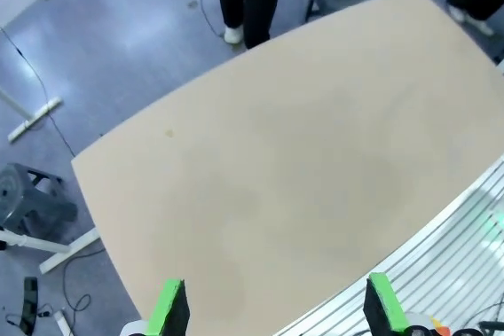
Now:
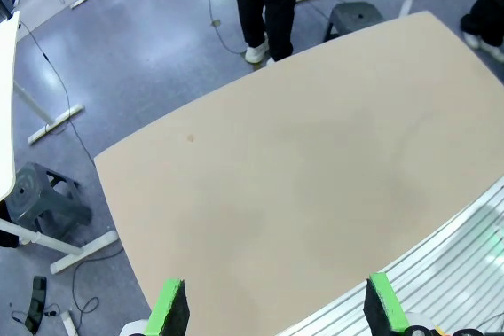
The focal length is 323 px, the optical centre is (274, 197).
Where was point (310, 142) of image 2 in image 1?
[296, 132]
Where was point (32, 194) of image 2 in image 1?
[15, 196]
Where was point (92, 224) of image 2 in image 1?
[78, 220]
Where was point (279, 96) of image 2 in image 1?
[262, 83]
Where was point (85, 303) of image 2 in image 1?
[77, 301]
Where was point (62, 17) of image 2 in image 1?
[36, 8]
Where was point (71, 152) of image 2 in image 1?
[52, 146]
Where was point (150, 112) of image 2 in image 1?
[129, 100]
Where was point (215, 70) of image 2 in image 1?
[194, 53]
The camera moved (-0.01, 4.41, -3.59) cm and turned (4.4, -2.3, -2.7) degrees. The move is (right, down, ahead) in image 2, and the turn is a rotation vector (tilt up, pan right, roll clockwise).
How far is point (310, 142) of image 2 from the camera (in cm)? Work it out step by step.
Match in image 1: (296, 132)
Lens distortion: small
Corrected for the turn = (296, 132) rotated by (-4.4, 2.3, 2.7) degrees = (311, 159)
Shift in y = 159 - 142 = 17 px
Pixels from centre = 159 - 197 = -38 px
Depth = (focal length * move down - pixels from centre * move ahead) / shift = (323 * 4.41 - (-38) * (-3.59)) / 17 = (1424.43 - 136.42) / 17 = 1288.01 / 17 = 75.8 cm
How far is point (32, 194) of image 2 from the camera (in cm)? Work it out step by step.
Match in image 1: (15, 196)
Lens distortion: too large to triangulate
Estimated depth: about 126.4 cm
